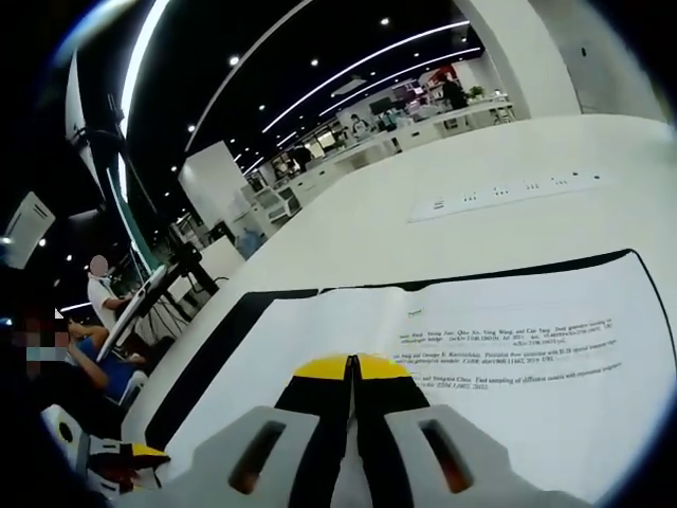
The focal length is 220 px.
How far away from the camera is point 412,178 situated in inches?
16.92

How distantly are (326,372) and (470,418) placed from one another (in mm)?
69

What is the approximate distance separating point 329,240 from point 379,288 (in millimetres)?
179

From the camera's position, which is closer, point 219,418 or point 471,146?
point 219,418

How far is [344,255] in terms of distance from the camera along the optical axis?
0.29 meters

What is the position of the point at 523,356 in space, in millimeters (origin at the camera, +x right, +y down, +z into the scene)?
(84, 46, 75)

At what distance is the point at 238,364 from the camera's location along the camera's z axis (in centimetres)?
19.5

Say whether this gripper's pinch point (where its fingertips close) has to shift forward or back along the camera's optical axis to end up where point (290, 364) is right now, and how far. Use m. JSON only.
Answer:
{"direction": "forward", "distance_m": 0.036}

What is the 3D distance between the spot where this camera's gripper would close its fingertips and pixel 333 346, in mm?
32

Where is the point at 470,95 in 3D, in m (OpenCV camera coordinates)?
(2.701, -3.616, 3.384)

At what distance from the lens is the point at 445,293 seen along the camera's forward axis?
136 millimetres

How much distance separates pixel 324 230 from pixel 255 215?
10.593 ft

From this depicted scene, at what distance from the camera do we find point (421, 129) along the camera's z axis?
1724 millimetres

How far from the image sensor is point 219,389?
0.564 ft

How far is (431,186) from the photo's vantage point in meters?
0.34

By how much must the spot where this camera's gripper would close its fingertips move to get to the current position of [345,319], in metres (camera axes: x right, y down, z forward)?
(-0.006, -0.014, 0.048)

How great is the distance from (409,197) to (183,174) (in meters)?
5.01

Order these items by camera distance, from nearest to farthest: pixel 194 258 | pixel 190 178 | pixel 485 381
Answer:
pixel 485 381
pixel 194 258
pixel 190 178

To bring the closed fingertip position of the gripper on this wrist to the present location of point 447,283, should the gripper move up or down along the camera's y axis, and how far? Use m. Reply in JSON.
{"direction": "up", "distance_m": 0.045}

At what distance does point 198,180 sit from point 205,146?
0.97 m

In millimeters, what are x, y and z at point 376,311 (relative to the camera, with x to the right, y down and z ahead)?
(20, 38, 159)

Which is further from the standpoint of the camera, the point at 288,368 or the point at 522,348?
the point at 288,368

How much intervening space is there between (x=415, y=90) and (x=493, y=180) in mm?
4897

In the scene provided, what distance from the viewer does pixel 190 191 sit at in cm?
370.6

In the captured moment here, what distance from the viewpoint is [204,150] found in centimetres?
349.4

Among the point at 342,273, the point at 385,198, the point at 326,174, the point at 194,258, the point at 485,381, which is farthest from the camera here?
the point at 326,174
